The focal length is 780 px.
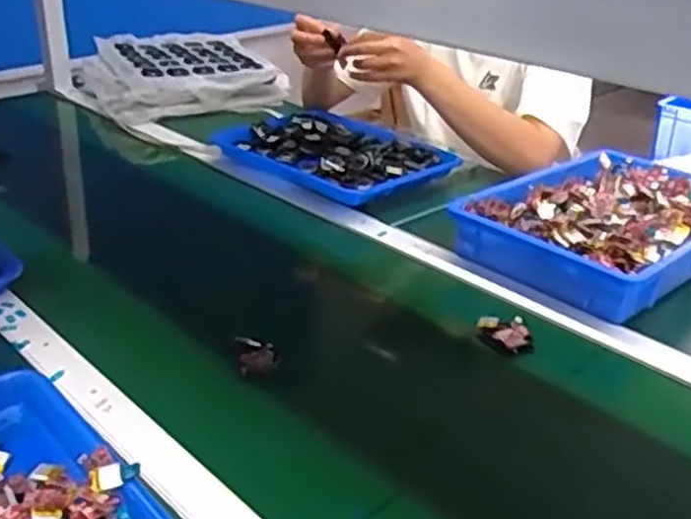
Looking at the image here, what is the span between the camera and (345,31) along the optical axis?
1.080 metres

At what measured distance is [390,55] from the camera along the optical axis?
104.7cm

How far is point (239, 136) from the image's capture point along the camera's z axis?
1.174 m

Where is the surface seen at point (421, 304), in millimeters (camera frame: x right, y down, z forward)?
(121, 71, 1250)

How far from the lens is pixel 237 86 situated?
1.363 m

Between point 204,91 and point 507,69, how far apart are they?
519mm

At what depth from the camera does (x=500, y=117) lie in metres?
1.077

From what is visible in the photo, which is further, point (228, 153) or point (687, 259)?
point (228, 153)

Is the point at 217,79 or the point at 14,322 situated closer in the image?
the point at 14,322

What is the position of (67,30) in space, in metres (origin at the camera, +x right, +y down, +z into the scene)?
(-0.512, -0.423, 1.406)

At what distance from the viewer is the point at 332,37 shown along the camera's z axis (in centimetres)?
108.6

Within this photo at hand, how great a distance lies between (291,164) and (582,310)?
0.465 m

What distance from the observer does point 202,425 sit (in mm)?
1008

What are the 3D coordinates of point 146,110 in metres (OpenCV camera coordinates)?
(-0.340, -0.255, 1.310)

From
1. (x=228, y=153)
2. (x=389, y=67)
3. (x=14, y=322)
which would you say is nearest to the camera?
(x=14, y=322)

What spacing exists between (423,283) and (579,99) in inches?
14.25

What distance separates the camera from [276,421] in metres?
1.057

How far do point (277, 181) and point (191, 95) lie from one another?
1.171 feet

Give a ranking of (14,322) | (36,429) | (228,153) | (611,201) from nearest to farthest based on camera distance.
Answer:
(36,429) < (14,322) < (611,201) < (228,153)

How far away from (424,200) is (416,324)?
336 mm

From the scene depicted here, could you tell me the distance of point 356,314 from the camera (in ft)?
4.541

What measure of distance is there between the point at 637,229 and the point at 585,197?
0.068 m
